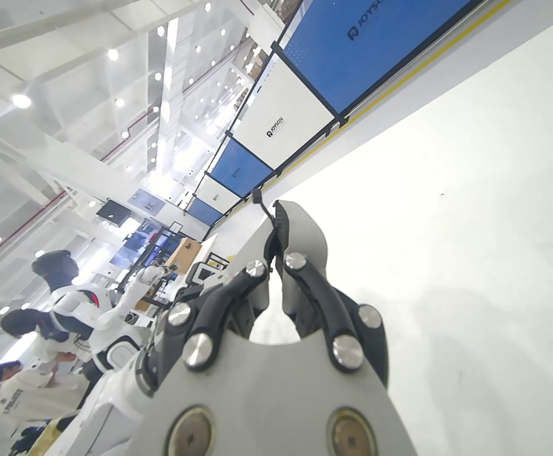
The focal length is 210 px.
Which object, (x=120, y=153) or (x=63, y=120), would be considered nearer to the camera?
(x=63, y=120)

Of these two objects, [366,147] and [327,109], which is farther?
[327,109]

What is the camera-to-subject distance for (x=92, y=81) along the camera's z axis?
4643 mm

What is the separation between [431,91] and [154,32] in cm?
688.7

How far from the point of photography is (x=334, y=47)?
184.0cm

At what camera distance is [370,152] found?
1.336 feet

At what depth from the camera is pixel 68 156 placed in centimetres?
457.2

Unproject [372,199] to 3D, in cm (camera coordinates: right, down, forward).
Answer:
(15.6, -3.0, 32.6)

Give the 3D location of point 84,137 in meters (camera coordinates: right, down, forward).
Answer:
(-5.162, -2.107, 5.050)

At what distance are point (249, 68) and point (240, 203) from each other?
4522mm

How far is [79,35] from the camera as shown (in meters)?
4.152

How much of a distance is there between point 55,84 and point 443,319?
6950 mm

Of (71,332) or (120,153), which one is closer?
(71,332)

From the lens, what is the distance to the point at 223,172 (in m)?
3.680

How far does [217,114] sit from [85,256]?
5.241 m

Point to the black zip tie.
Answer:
(259, 198)

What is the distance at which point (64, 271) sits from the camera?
128.9 centimetres

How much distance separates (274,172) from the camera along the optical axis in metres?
3.299
